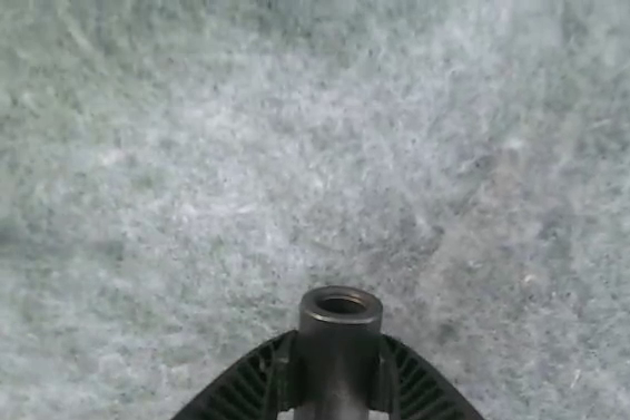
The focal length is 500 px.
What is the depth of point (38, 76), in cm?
11.9
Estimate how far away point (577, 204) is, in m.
0.130
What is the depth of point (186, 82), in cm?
12.1
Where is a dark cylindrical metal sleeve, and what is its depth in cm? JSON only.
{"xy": [340, 316], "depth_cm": 10.9}
